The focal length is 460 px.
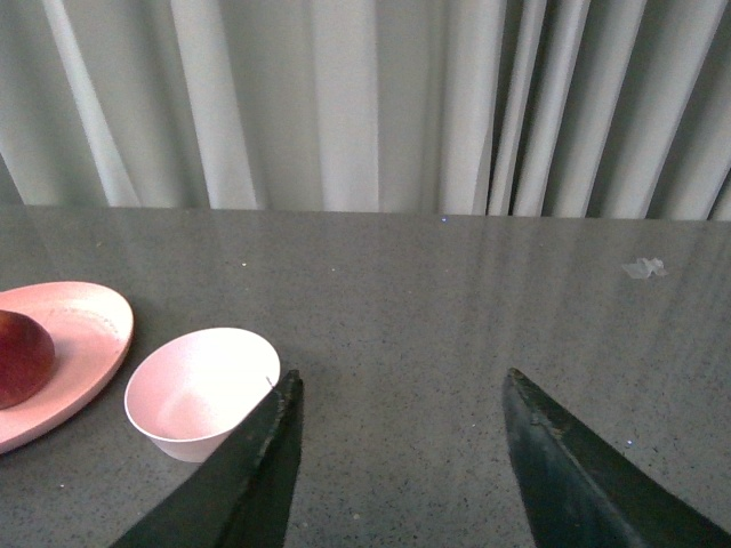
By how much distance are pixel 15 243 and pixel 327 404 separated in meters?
0.57

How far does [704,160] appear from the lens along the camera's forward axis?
0.64m

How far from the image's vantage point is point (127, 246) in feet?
2.14

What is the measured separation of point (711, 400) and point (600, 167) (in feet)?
1.27

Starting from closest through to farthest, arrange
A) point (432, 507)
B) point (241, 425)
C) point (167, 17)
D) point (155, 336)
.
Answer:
point (241, 425), point (432, 507), point (155, 336), point (167, 17)

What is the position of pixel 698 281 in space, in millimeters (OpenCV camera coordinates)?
(416, 2, 564)

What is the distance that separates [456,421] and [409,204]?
1.374 ft

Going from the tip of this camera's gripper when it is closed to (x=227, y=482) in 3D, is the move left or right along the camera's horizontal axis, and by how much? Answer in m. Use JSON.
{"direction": "left", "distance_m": 0.029}

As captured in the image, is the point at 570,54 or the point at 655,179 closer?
the point at 570,54

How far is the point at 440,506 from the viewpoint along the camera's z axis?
320 millimetres

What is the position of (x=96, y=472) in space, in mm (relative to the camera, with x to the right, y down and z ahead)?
(-206, 147, 344)

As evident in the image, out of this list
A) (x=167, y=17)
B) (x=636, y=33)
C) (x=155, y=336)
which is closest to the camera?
(x=155, y=336)

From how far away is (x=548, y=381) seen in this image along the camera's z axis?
1.373 ft

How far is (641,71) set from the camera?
0.59 metres

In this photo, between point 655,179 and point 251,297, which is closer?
point 251,297

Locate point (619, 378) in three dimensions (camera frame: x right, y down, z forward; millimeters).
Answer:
(237, 93, 423)

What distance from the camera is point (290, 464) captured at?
0.285 ft

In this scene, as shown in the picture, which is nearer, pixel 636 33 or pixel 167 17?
pixel 636 33

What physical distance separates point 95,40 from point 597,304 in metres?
0.73

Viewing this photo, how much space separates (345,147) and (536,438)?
64.1 cm

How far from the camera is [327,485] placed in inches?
13.17

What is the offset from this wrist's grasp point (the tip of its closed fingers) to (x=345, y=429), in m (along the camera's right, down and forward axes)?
(-0.025, 0.102, 0.276)

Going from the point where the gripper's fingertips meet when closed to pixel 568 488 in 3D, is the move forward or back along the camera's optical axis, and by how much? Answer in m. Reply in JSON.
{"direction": "back", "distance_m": 0.028}

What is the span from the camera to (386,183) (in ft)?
2.30

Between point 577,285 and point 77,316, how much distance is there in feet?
1.92

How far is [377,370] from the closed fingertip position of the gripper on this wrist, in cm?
34.2

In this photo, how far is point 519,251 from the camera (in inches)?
24.99
